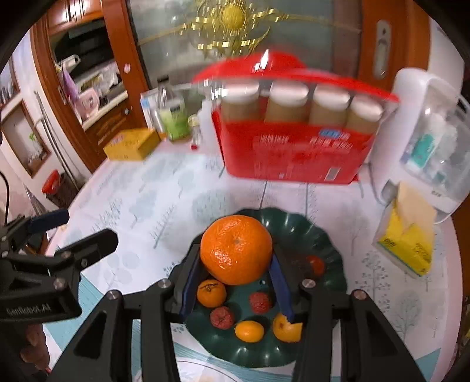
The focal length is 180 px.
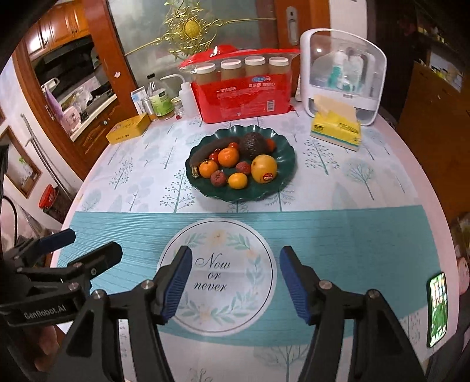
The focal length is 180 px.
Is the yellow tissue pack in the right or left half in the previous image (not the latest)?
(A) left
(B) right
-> A
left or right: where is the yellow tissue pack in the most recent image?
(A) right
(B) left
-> A
